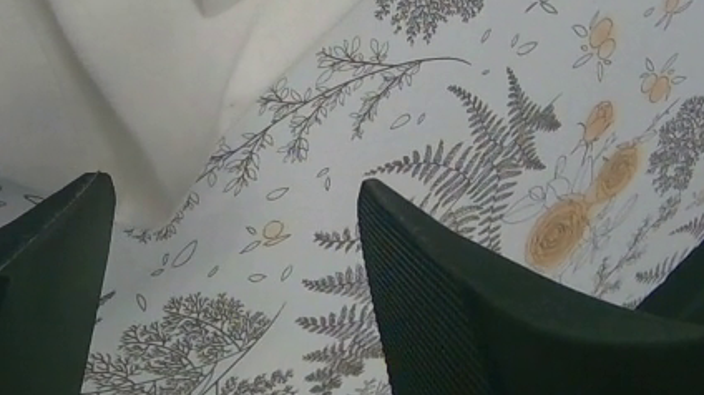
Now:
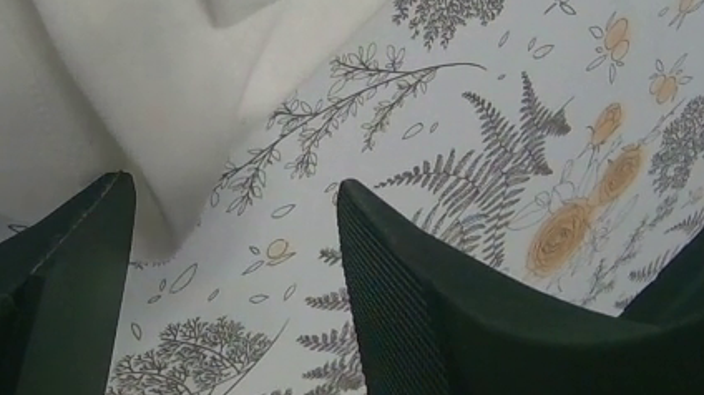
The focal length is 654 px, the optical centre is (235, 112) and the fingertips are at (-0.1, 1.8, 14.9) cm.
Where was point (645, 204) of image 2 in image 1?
[646, 204]
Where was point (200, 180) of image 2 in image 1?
[193, 158]
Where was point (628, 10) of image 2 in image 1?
[611, 10]
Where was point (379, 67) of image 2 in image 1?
[364, 59]
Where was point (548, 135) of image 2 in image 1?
[538, 130]
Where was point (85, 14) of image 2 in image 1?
[87, 3]
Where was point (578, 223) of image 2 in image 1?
[576, 219]
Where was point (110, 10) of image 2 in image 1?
[109, 0]
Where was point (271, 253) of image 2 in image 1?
[267, 233]
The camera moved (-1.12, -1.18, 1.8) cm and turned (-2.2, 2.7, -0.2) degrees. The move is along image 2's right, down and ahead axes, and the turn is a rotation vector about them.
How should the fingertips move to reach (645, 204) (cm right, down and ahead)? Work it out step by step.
In image 1: (646, 204)
Lens distortion: small
With the camera's turn undone = (646, 204) rotated by (2.2, -2.7, 0.2) degrees = (602, 178)
Disparity in x = 602 - 645 = -43 px
Pixels from centre = 602 - 235 = 367 px
Depth = (focal length × move right - pixels from centre × move ahead) / disparity = (654 × (-1.12) - 367 × 1.8) / (-43) = (-732.48 - 660.6) / (-43) = -1393.08 / (-43) = 32.4 cm
Right of the camera ≈ 20.6 cm
Down from the camera ≈ 4.6 cm
From the fingertips = (right, down, depth) - fingertips = (20.6, 4.6, 32.4) - (-0.1, 1.8, 14.9) = (20.7, 2.8, 17.5) cm
Between the fingers? no
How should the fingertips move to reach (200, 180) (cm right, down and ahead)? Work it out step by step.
In image 1: (193, 158)
Lens distortion: small
With the camera's turn undone = (193, 158) rotated by (2.2, -2.7, 0.2) degrees = (162, 133)
Disparity in y = 133 - 180 = -47 px
Pixels from centre = 133 - 112 = 21 px
Depth = (focal length × move down - pixels from centre × move ahead) / disparity = (654 × (-1.18) - 21 × 1.8) / (-47) = (-771.72 - 37.8) / (-47) = -809.52 / (-47) = 17.2 cm
Right of the camera = (x - centre x) × depth / focal length = (200 - 235) × 17.2 / 654 = -0.9 cm
Down from the camera = (y - centre y) × depth / focal length = (180 - 112) × 17.2 / 654 = 1.8 cm
From the fingertips = (right, down, depth) - fingertips = (-0.9, 1.8, 17.2) - (-0.1, 1.8, 14.9) = (-0.8, 0.0, 2.3) cm
Between the fingers? maybe
